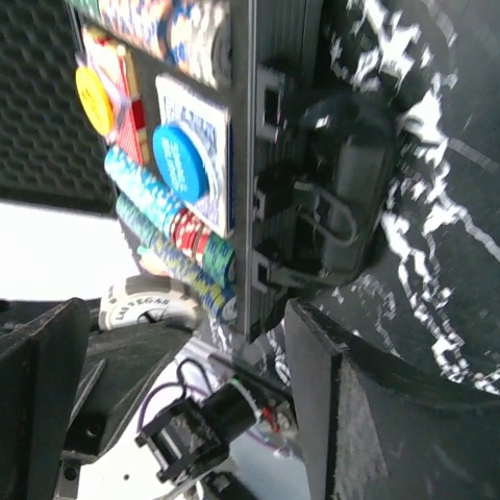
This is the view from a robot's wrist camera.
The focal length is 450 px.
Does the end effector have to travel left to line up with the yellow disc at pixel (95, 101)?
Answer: Yep
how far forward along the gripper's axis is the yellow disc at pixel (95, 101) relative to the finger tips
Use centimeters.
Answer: 22.2 cm
